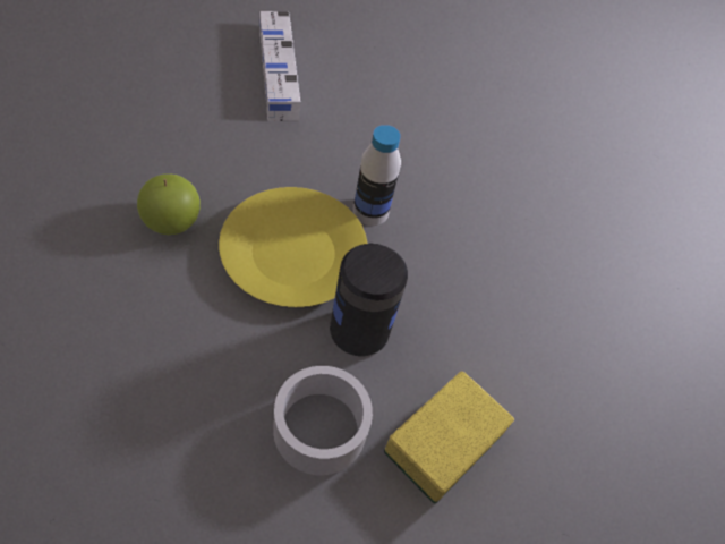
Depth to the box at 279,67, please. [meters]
0.936
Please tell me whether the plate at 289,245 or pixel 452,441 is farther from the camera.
plate at 289,245
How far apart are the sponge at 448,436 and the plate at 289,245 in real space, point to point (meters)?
0.292
